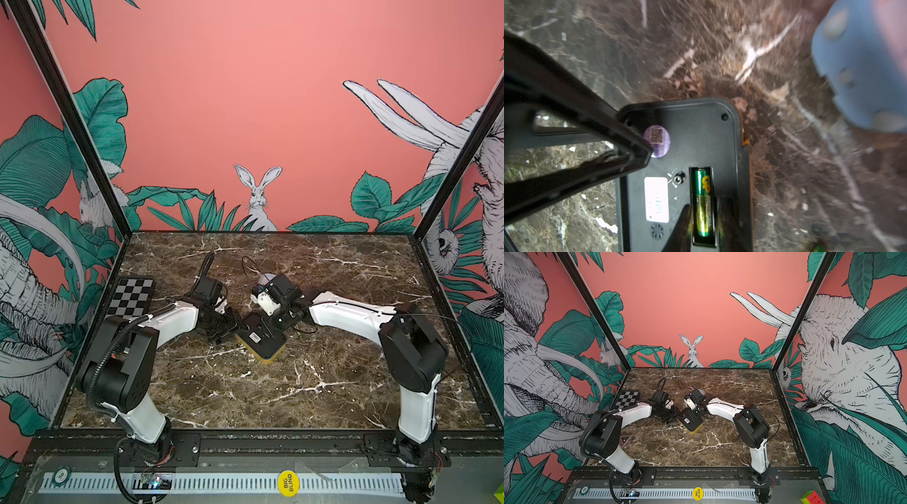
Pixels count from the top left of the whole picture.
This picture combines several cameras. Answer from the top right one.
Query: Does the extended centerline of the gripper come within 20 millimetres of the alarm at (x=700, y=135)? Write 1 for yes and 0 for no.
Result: 0
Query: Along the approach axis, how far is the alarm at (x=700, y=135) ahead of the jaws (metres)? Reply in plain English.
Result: The along-axis distance from the fingertips to the alarm at (x=700, y=135) works out to 0.026 metres.
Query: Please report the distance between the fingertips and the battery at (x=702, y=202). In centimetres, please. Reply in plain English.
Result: The battery at (x=702, y=202) sits 0.7 centimetres from the gripper's fingertips.
